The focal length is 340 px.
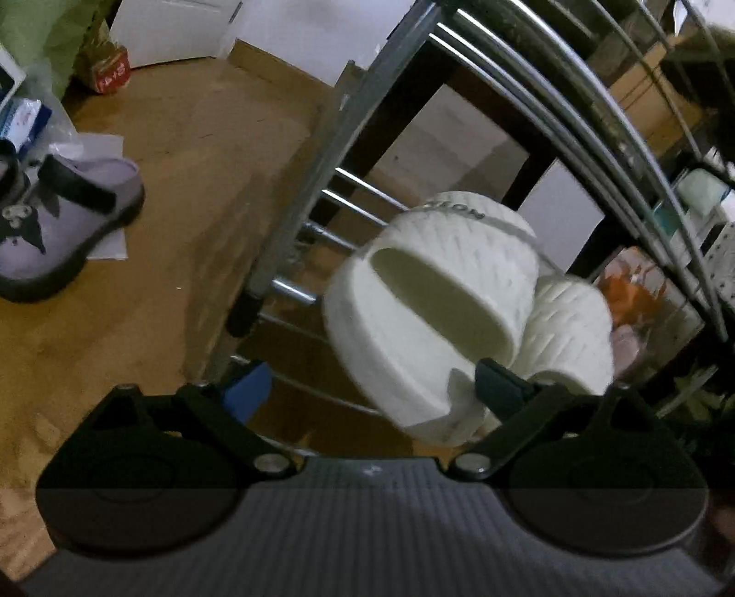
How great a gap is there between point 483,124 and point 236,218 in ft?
2.796

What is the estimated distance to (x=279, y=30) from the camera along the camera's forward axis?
3.514 ft

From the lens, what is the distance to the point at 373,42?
1090 mm

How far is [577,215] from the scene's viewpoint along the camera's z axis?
1048mm

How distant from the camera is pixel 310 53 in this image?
1.131m

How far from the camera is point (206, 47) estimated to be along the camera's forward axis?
3.222 ft

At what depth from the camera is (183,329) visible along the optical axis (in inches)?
12.35

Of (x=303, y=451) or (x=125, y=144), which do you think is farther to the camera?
(x=125, y=144)

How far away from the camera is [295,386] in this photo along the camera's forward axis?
34.3 centimetres

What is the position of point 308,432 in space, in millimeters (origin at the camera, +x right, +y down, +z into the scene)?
(-66, 140, 317)

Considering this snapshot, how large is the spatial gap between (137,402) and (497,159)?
3.684ft

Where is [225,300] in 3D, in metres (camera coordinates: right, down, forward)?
(-0.172, 0.012, 0.375)

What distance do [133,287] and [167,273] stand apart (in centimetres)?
4.8

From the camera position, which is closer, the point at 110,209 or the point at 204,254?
the point at 110,209

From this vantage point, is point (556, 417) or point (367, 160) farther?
point (367, 160)

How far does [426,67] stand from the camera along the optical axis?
0.269 m

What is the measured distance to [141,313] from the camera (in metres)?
0.291

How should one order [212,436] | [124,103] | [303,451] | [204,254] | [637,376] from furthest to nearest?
1. [637,376]
2. [124,103]
3. [204,254]
4. [303,451]
5. [212,436]

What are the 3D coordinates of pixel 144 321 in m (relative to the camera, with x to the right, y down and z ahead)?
(-0.228, 0.031, 0.288)

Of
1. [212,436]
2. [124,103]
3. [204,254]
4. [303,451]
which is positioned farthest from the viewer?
[124,103]

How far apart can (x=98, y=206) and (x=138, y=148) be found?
0.256 metres

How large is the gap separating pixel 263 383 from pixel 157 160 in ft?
1.722

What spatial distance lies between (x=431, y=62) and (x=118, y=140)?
1.727 ft
